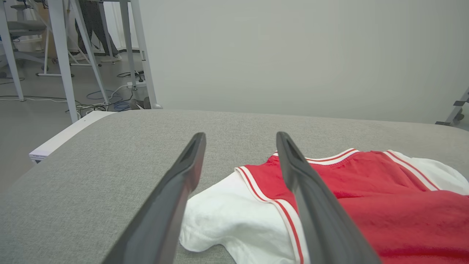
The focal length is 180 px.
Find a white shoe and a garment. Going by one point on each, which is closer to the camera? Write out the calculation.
White shoe: at (106, 59), depth ~ 250.2 cm
Garment: at (390, 187), depth ~ 24.6 cm
Compare the depths: 24.6 < 250.2
Answer: garment
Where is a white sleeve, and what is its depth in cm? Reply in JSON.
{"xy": [432, 167], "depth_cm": 27.2}
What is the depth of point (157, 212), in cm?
6.1
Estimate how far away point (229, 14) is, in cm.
55.9
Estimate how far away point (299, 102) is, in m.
0.69
